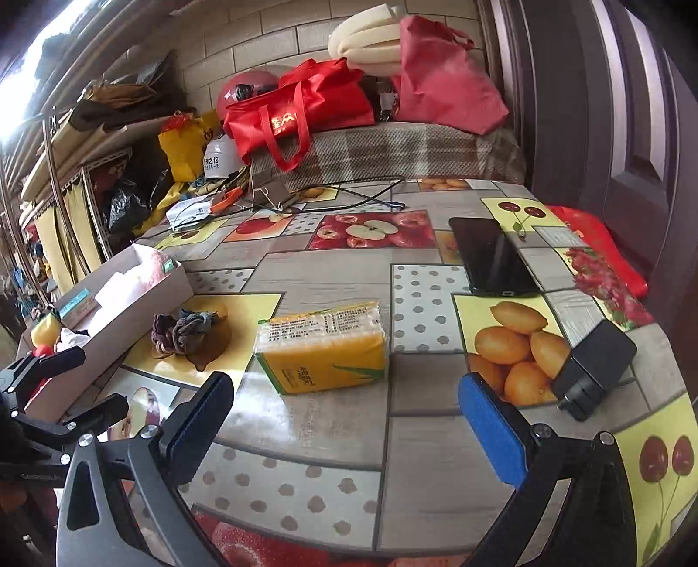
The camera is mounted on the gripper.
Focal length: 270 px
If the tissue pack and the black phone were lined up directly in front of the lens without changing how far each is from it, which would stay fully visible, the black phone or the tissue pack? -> the tissue pack
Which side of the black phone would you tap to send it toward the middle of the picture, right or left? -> right
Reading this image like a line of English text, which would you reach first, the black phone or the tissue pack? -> the tissue pack
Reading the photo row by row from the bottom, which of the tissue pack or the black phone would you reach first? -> the tissue pack
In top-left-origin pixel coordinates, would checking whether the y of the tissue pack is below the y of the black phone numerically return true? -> no
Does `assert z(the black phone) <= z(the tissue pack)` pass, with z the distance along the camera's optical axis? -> no
